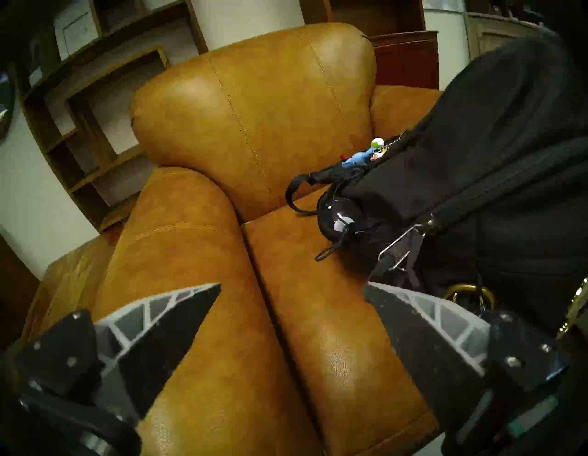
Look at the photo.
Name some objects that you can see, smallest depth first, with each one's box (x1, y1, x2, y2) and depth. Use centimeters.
1. brown leather armchair: [93, 24, 440, 456]; 31.7 cm
2. blue figurine keychain: [342, 137, 387, 168]; 40.6 cm
3. wooden shelf: [69, 145, 144, 194]; 116.1 cm
4. wooden shelf: [71, 184, 111, 230]; 124.5 cm
5. wooden shelf: [98, 192, 140, 233]; 132.5 cm
6. red wooden cabinet: [369, 31, 439, 89]; 139.1 cm
7. wooden shelf: [300, 0, 425, 37]; 147.0 cm

